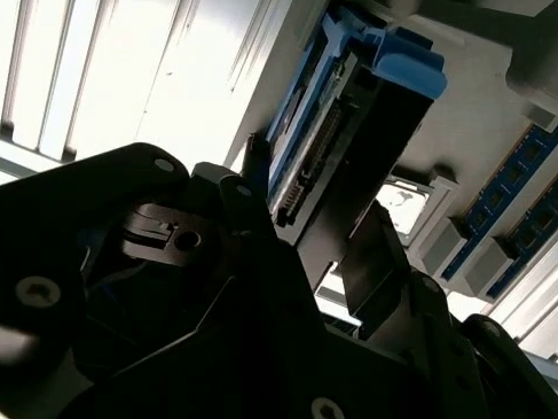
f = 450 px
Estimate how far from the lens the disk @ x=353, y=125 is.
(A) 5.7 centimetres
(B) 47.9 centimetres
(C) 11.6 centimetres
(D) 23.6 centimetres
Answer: (C) 11.6 centimetres
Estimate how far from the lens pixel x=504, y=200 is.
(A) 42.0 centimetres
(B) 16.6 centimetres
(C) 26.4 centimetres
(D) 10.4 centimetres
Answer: (C) 26.4 centimetres
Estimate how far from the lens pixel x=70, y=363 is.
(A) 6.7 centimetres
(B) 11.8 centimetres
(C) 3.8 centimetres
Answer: (A) 6.7 centimetres
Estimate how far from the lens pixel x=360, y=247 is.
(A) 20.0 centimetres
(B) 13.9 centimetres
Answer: (B) 13.9 centimetres
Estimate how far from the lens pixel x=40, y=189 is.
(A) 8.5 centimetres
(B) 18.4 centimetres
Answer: (A) 8.5 centimetres
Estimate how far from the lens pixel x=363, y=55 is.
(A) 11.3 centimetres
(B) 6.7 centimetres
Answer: (A) 11.3 centimetres
